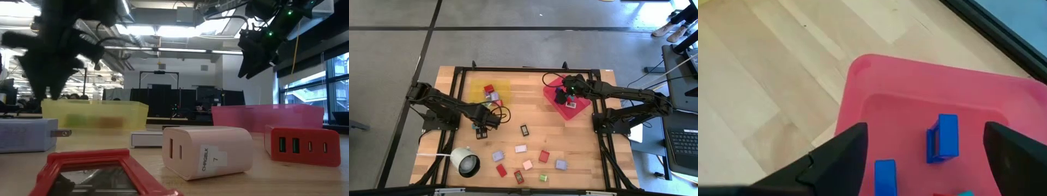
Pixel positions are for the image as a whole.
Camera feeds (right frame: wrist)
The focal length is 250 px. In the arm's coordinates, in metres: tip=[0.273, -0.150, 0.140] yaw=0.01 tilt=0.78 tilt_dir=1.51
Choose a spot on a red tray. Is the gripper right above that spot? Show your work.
Red tray: pixel (890, 85)
Spot straight below the gripper: (904, 172)
Offset right in the picture: about -0.016 m
Offset up in the picture: about 0.087 m
Picture right, in the arm's axes = (cos(yaw), sin(yaw)) = (cos(0.01), sin(0.01)) = (1.000, 0.010)
Picture up, in the arm's axes = (-sin(yaw), cos(yaw)) = (-0.010, 1.000)
Move = offset right * picture right + offset up * picture up = -0.016 * (1.000, 0.010) + 0.087 * (-0.010, 1.000) = (-0.017, 0.087) m
Target = tip + move = (0.273, -0.150) + (-0.017, 0.087) = (0.256, -0.063) m
Length of the move = sqrt((-0.017)^2 + 0.087^2) = 0.089 m
Lined up (within 0.02 m)? 0.089 >= 0.02, so no
